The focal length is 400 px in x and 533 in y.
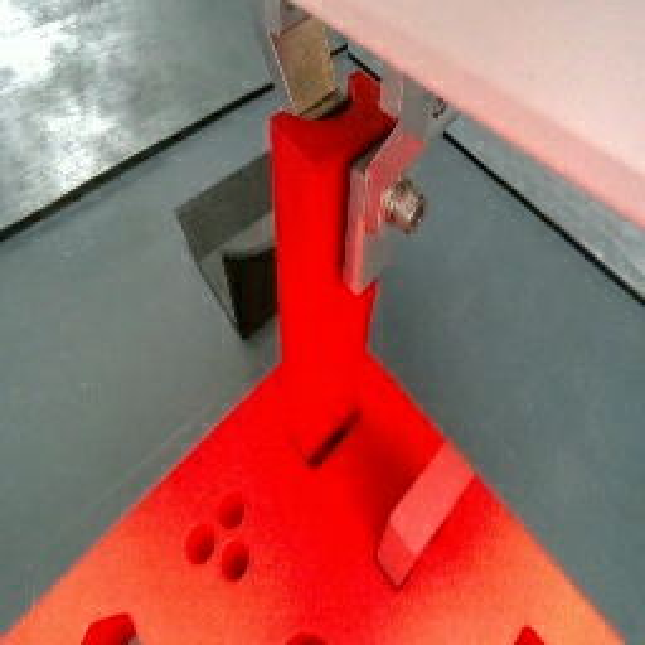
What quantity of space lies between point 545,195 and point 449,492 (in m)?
0.30

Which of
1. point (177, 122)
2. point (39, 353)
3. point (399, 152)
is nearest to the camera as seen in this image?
point (399, 152)

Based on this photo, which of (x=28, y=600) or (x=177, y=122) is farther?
(x=177, y=122)

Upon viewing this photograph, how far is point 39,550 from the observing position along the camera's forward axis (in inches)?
10.05

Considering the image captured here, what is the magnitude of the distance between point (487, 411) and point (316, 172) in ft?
0.76

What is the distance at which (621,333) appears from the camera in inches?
12.59

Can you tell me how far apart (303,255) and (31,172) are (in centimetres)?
38.4

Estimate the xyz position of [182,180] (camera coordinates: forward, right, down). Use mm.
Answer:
(421, -141, -116)

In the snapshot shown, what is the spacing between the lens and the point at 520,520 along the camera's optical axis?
10.12 inches

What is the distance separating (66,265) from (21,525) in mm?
181

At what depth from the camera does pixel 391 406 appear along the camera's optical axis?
24.1 centimetres

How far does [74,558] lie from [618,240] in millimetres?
461

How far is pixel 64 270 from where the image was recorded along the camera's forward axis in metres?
0.37

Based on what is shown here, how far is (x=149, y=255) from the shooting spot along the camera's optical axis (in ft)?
1.22

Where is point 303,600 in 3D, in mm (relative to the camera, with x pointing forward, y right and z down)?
(195, -6, 103)

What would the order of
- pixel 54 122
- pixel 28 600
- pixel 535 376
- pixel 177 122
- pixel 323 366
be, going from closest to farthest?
pixel 323 366 < pixel 28 600 < pixel 535 376 < pixel 54 122 < pixel 177 122

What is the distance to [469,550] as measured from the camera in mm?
204

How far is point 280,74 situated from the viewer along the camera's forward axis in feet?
0.39

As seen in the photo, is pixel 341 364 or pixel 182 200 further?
pixel 182 200

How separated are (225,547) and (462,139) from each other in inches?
15.11

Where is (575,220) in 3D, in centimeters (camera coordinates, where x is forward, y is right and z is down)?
(35.9, 23.9, -7.2)

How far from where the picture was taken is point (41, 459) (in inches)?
11.15
